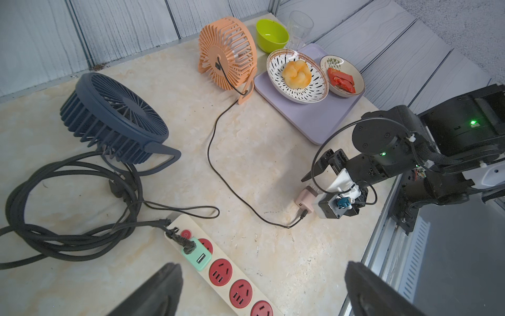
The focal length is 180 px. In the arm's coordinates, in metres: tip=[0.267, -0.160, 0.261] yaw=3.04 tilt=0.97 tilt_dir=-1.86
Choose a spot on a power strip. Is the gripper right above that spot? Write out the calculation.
Power strip: pixel (221, 273)
Where the gripper would land: (222, 265)
Gap right in the image ~ 0.001 m
Gap up in the image ~ -0.011 m
Image right, in the arm's axes = (cos(yaw), sin(yaw)) = (cos(3.04), sin(3.04)) = (-0.995, 0.101)
Image up, in the arm's axes = (-sin(yaw), cos(yaw)) = (-0.101, -0.995)
Move = gap right * image right + gap up * image up = 0.001 * (-0.995, 0.101) + (-0.011) * (-0.101, -0.995) = (0.000, 0.011) m
New position = tip + move = (0.267, -0.160) + (0.000, 0.011) = (0.267, -0.149) m
Distance to move = sqrt(0.000**2 + 0.011**2) = 0.011 m
Lined up (within 0.02 m)? 0.011 < 0.02, so yes
